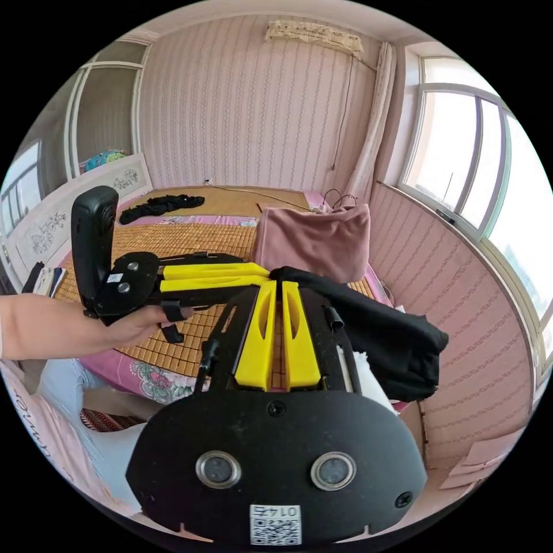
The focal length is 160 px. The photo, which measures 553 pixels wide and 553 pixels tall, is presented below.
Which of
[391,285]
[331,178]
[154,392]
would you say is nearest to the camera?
[154,392]

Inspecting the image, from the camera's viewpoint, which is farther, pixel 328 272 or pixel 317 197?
pixel 317 197

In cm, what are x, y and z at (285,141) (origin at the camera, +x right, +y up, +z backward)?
(7.6, 130.5, -116.3)

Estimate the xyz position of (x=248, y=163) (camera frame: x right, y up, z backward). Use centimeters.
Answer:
(-28.0, 115.3, -130.8)

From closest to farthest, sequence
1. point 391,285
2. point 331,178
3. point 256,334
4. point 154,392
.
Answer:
point 256,334
point 154,392
point 391,285
point 331,178

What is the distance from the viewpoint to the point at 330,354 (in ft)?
0.216

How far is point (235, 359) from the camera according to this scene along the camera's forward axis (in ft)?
0.210

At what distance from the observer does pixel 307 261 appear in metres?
0.383

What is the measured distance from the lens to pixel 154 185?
4.320ft

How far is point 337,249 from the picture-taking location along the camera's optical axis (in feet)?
1.185

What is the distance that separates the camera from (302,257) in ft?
1.259

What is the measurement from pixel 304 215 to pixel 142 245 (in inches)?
32.15

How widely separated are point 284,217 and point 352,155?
1.576 meters

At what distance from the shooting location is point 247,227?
856 mm

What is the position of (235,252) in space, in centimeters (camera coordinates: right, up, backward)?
(-18.1, 12.8, -68.2)

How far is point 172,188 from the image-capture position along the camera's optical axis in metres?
1.340

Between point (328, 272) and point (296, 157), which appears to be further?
point (296, 157)

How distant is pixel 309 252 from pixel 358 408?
0.358 m

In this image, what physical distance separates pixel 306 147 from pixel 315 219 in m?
1.430

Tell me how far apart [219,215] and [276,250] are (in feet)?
2.449

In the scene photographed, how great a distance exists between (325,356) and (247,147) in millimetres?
1743

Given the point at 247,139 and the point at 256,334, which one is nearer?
the point at 256,334

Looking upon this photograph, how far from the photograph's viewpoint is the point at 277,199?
124.8cm
